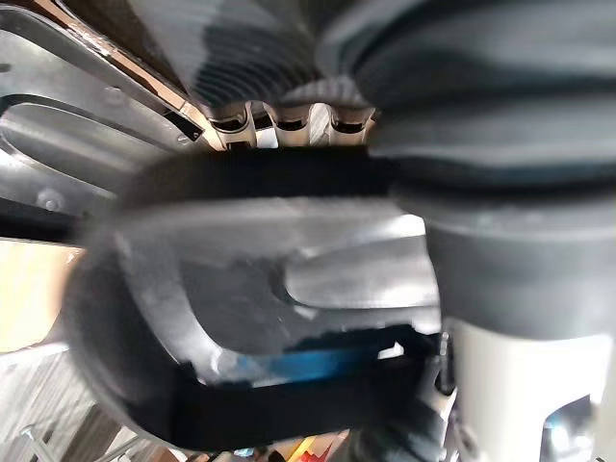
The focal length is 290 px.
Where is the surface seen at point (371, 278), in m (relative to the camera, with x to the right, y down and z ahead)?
(0.023, 0.016, 0.123)

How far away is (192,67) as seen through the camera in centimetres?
7.8

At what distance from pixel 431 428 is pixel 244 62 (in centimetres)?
16.0

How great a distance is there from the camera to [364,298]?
13.0 cm

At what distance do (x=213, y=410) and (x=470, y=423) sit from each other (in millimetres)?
116

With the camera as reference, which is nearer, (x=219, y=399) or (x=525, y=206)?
(x=525, y=206)

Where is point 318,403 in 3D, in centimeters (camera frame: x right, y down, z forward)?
(0.1, 8.0, 14.3)

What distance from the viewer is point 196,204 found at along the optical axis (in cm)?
8.4

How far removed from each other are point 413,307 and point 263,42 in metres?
0.120

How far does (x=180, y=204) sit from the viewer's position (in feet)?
0.273

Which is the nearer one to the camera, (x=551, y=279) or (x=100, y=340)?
(x=551, y=279)

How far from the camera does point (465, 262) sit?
0.186ft

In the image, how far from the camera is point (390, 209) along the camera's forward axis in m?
0.092

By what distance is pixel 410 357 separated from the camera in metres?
0.161

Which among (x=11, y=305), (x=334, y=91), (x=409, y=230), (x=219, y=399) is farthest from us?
(x=11, y=305)

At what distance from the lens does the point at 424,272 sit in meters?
0.125

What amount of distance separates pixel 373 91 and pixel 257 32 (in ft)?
0.092

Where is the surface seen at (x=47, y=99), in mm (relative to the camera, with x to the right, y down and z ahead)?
(-205, -107, 220)

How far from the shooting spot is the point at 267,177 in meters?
0.086

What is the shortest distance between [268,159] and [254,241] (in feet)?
0.090

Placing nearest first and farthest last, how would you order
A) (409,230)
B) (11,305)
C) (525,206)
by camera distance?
(525,206) → (409,230) → (11,305)

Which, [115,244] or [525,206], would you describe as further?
[115,244]

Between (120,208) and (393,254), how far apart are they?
0.306 ft
